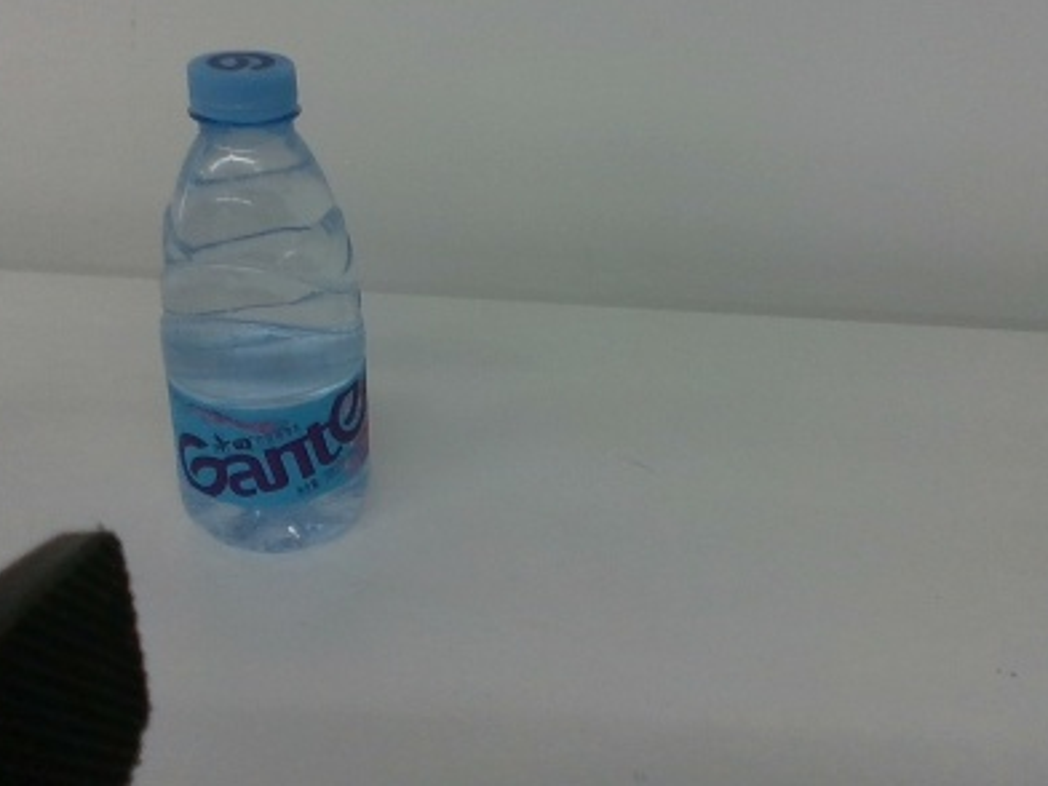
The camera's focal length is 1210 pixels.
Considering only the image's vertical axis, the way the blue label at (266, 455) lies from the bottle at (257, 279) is down.
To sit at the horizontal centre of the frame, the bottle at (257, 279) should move right.
